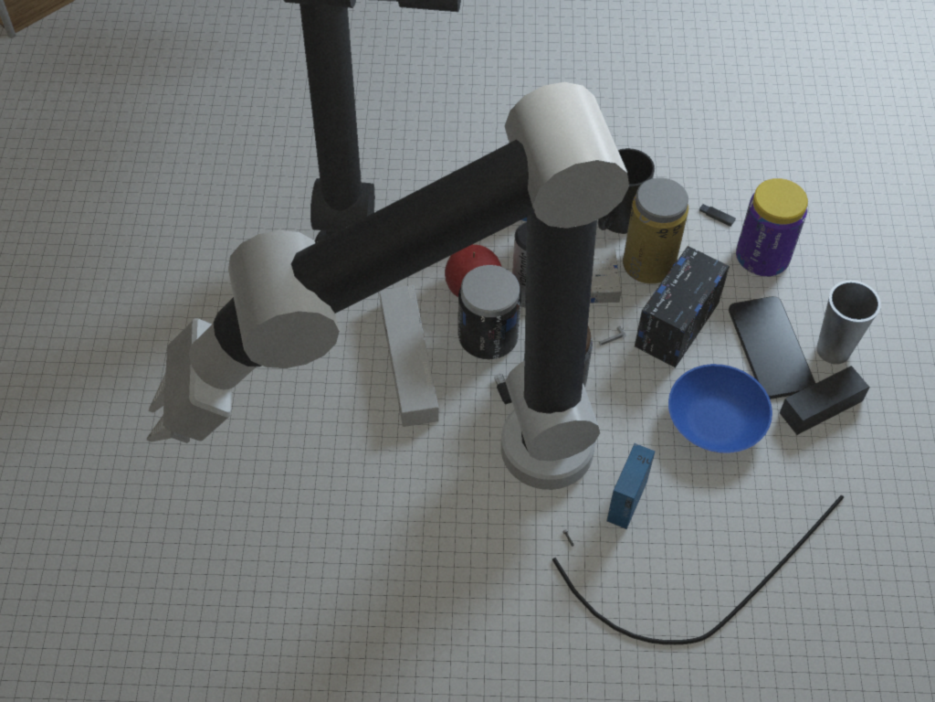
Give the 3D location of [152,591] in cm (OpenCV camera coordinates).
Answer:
(-38.1, 29.2, 160.4)

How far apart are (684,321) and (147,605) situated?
0.765 meters

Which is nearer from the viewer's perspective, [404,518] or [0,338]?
[404,518]

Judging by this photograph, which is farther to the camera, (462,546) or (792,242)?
(792,242)

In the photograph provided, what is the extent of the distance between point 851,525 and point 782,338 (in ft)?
0.926

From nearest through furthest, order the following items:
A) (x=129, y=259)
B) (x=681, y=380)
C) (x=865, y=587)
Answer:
(x=865, y=587)
(x=681, y=380)
(x=129, y=259)

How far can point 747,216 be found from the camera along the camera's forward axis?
1821mm

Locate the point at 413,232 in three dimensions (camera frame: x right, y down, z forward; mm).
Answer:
(-51, -110, 1236)

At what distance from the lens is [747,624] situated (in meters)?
1.588

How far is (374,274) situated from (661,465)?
60.9 cm

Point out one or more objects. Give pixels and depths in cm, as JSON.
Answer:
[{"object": "jar", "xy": [772, 227], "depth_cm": 178.6}, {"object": "phone", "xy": [771, 346], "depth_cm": 180.3}]

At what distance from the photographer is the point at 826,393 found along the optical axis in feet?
5.669

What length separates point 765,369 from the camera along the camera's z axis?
5.846ft

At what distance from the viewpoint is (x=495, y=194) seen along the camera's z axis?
1222mm

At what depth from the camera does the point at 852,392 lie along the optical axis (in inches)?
68.08

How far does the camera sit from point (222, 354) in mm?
1314

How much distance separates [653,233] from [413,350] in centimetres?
35.7

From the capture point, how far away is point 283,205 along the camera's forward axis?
6.375 ft
